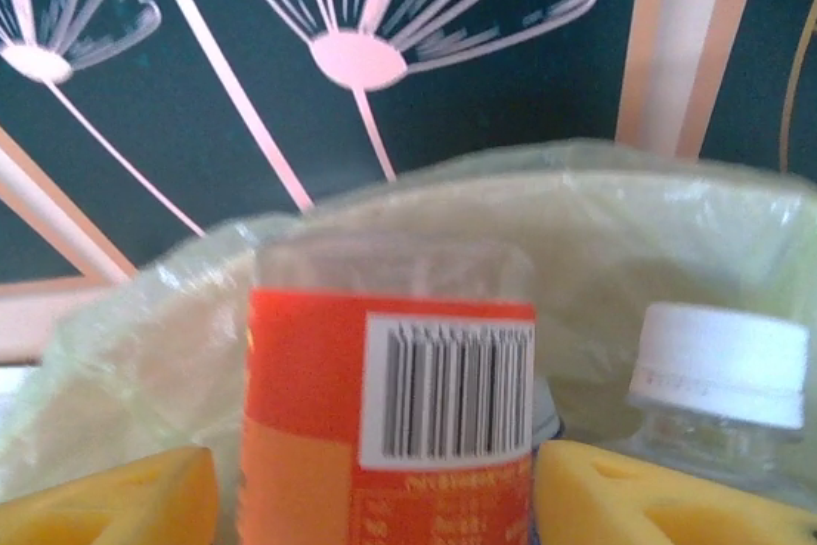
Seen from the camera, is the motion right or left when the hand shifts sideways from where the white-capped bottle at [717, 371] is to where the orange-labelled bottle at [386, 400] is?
Left.
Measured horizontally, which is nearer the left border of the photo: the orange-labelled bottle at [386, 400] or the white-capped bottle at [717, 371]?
The orange-labelled bottle.
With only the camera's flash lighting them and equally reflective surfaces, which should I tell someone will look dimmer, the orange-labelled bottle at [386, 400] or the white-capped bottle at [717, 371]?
The white-capped bottle.
